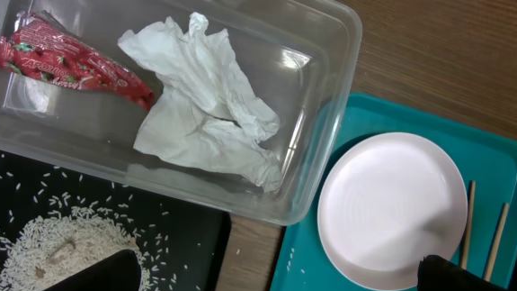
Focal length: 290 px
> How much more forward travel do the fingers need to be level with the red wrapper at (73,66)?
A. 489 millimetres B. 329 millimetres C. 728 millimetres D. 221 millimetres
D.
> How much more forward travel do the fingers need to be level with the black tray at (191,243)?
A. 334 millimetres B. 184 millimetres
B.
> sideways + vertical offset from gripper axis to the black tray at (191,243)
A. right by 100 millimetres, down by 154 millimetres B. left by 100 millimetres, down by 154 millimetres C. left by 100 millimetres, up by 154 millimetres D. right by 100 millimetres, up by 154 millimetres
B.
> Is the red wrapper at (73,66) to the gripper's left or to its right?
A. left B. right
A.
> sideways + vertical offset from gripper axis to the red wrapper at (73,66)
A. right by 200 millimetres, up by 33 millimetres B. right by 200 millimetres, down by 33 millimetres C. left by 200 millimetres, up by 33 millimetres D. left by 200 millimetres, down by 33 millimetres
C.
